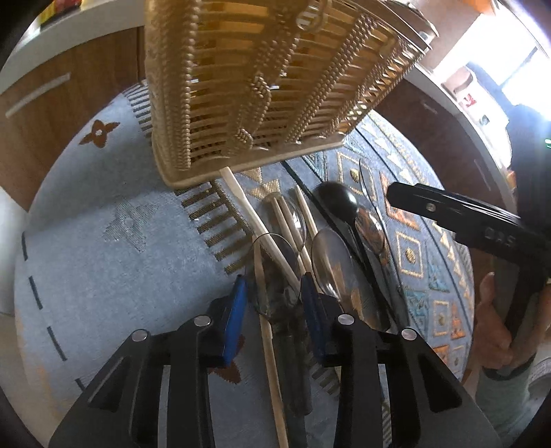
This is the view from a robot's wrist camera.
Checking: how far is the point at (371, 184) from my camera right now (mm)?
I'd say 185 millimetres.
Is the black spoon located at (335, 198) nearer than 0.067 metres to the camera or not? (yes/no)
no
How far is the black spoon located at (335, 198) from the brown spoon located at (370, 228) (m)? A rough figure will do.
Around 0.04 metres.
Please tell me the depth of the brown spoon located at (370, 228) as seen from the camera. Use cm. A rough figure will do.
About 16 centimetres.
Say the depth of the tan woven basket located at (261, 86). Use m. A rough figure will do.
Approximately 0.08 metres.
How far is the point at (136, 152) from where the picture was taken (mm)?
It's roughly 119 millimetres from the lens.
